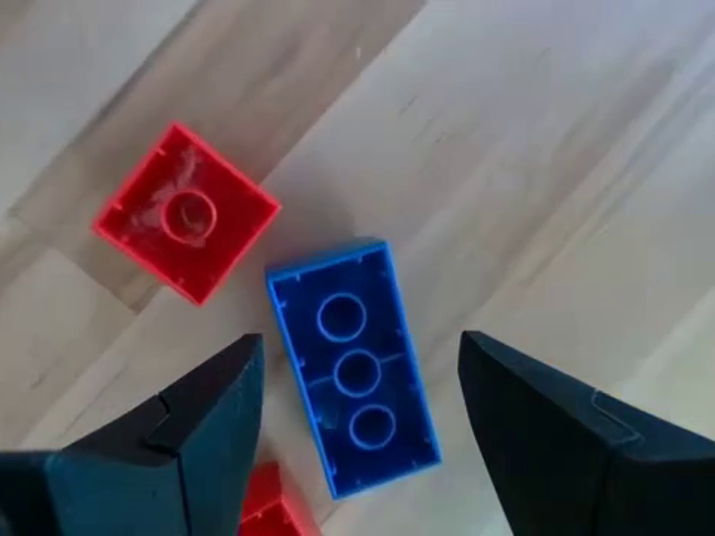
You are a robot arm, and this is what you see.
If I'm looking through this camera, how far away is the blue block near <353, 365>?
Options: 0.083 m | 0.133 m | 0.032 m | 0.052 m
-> 0.133 m
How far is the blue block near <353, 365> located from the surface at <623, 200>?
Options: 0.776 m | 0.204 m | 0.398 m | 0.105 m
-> 0.105 m
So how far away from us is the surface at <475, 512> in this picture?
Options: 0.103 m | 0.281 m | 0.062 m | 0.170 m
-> 0.170 m
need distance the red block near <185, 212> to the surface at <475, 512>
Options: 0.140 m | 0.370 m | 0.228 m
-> 0.140 m
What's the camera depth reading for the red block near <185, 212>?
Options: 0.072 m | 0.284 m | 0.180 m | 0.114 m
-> 0.114 m
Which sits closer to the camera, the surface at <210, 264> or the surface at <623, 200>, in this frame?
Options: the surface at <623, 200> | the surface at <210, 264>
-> the surface at <210, 264>
